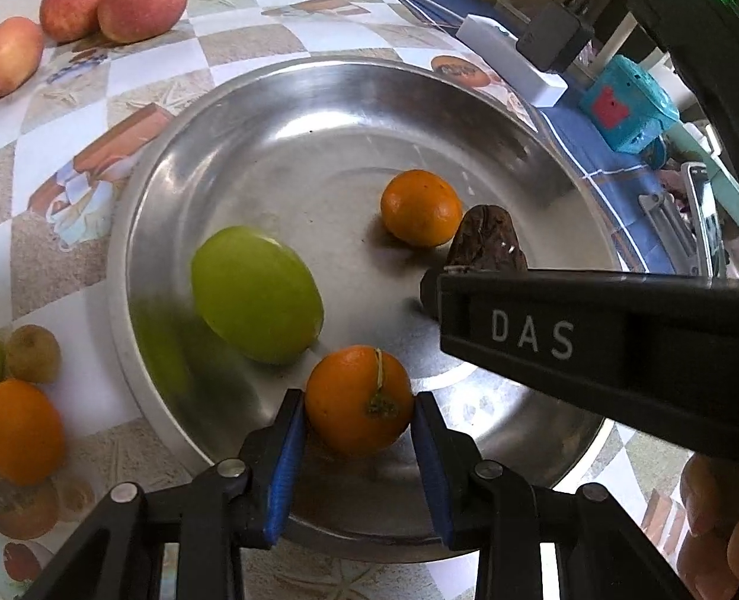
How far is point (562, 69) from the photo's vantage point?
252 millimetres

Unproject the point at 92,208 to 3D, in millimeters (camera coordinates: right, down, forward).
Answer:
(-133, -45, 134)

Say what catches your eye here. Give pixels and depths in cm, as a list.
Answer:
- orange [358, 400]: 10.3 cm
- checked tablecloth [70, 255]: 12.4 cm

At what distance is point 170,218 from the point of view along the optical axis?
0.126m

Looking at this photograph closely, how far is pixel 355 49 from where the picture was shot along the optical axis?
21.3cm

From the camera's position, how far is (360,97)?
18.1 cm

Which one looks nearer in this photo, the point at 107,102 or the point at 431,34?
the point at 107,102

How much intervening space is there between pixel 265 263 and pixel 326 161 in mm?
88

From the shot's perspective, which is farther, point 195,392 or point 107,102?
point 107,102

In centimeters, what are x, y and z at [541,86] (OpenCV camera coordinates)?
(15.2, -18.6, 25.2)

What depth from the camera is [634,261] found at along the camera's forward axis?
21.6cm

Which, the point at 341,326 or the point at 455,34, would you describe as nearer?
the point at 341,326

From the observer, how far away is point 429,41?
9.65 inches

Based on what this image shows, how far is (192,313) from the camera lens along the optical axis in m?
0.125

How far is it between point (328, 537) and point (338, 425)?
1.35 inches

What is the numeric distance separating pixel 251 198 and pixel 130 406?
10.4 centimetres

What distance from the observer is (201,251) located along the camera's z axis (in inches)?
4.35

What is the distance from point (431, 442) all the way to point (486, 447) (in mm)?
62
